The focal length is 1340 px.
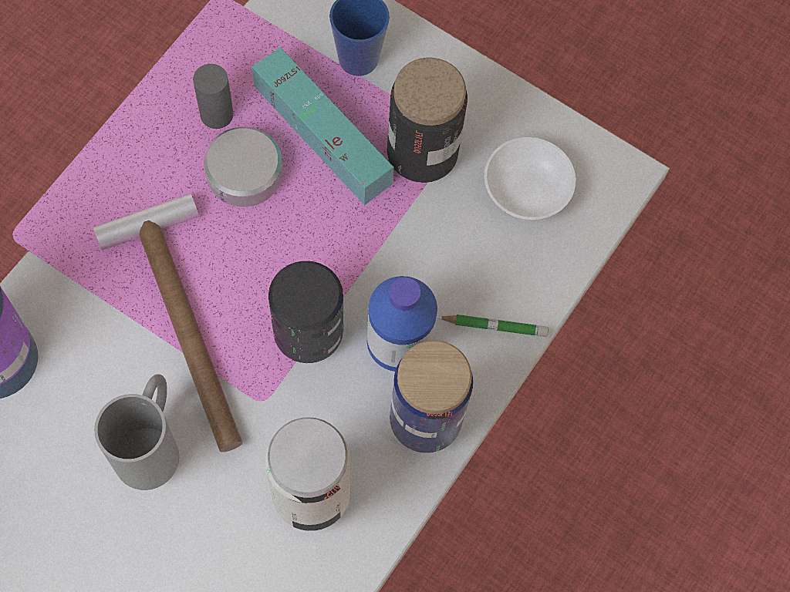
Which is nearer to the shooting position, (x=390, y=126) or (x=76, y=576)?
(x=76, y=576)

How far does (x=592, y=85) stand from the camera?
2.493m

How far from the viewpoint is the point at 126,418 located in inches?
52.41

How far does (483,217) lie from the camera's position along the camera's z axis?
148.4 centimetres

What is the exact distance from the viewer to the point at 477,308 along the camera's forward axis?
144.4cm

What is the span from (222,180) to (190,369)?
0.694ft

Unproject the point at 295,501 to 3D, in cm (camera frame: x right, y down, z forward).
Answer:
(-9.1, 18.8, 122.6)

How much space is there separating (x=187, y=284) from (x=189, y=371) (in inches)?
3.91

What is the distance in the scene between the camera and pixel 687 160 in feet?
8.012

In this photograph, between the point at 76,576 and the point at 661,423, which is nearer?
the point at 76,576

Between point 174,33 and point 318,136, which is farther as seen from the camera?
point 174,33

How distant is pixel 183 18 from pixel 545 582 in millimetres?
1223

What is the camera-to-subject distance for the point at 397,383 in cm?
127.0

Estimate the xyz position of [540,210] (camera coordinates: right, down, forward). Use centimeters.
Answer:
(16.1, -9.4, 148.1)

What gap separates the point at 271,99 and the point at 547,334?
409mm

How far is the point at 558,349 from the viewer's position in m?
2.299

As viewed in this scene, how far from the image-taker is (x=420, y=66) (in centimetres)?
138.4
